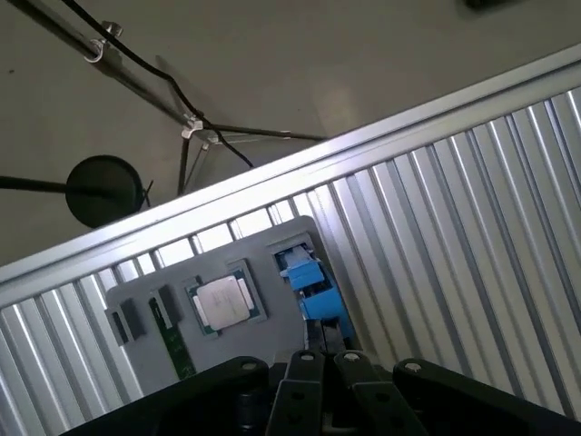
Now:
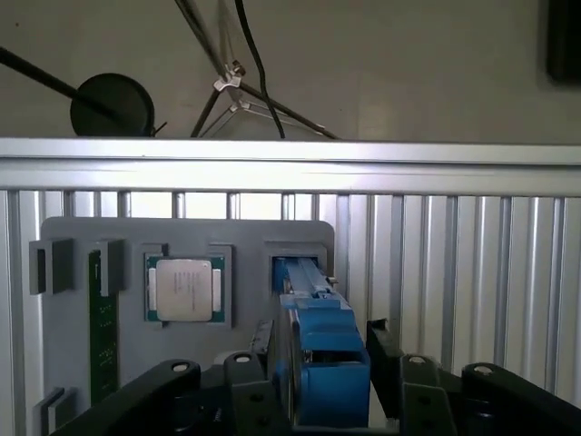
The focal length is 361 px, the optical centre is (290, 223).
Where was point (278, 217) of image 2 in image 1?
[269, 225]
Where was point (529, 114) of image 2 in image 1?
[465, 46]
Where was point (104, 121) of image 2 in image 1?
[100, 201]
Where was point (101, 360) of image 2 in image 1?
[184, 374]
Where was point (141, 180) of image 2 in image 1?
[160, 238]
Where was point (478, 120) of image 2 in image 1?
[422, 69]
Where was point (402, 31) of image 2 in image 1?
[324, 19]
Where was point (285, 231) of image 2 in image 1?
[278, 233]
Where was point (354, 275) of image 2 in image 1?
[341, 245]
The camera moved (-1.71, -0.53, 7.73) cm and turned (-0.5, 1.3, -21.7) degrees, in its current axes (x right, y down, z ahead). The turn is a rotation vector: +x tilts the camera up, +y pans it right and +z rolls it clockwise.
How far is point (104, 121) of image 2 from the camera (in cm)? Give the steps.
Match in image 1: (100, 201)
Lens distortion: small
Without the rotation = (100, 201) rotated by (0.5, -1.3, 21.7) degrees = (112, 126)
Disparity in x = 112 - 104 = 8 px, too small to triangulate
Estimated depth ~ 99.5 cm
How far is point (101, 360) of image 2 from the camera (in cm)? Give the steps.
Match in image 1: (184, 374)
Lens distortion: small
Without the rotation = (184, 374) rotated by (0.5, -1.3, 21.7) degrees = (127, 320)
Disparity in y = 320 - 360 = -40 px
Pixels from centre = 320 - 223 = 97 px
Depth = (focal length * move down - pixels from centre * move ahead) / disparity = (361 * (-0.53) - 97 * 7.73) / (-40) = (-191.33 - 749.81) / (-40) = -941.14 / (-40) = 23.5 cm
